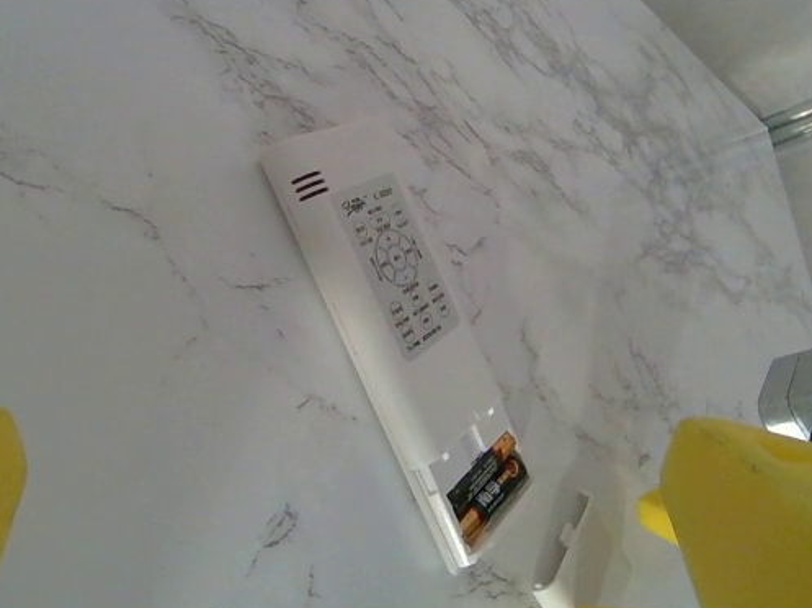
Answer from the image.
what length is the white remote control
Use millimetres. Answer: About 150 mm.
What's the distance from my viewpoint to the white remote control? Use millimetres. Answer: About 215 mm.
